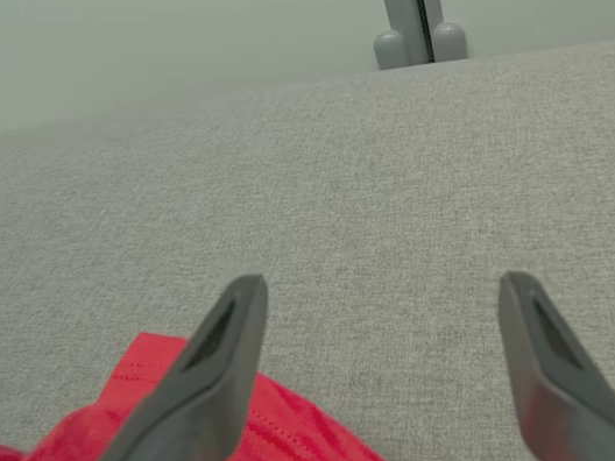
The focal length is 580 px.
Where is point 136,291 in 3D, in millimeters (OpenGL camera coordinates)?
(-76, -27, -270)

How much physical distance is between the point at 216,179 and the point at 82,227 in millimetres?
76

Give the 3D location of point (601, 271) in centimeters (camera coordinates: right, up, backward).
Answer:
(10.5, -1.5, -19.7)

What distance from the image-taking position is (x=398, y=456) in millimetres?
176

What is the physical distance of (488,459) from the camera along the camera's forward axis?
16.6 centimetres

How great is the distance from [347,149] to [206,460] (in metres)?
0.237

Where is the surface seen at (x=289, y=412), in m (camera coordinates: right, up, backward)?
(-0.005, -0.055, -0.180)

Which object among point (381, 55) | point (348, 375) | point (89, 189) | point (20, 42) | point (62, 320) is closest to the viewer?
point (348, 375)

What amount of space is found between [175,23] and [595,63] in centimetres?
56.1

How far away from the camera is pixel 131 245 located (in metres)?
0.298

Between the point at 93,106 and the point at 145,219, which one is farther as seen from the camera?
the point at 93,106

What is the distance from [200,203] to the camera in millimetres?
306

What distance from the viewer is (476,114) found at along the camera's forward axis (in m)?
0.293

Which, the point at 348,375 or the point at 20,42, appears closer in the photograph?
the point at 348,375

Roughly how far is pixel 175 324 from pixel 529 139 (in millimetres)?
179

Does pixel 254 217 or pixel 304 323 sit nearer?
pixel 304 323

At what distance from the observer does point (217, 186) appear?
1.030 ft

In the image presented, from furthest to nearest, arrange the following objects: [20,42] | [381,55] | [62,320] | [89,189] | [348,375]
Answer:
[20,42] → [381,55] → [89,189] → [62,320] → [348,375]

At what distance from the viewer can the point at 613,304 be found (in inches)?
7.37

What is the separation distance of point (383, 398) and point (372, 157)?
0.442 ft

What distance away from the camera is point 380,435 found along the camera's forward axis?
18.2 cm

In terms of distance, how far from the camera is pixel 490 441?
6.69 inches

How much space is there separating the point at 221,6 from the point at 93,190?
0.418 metres
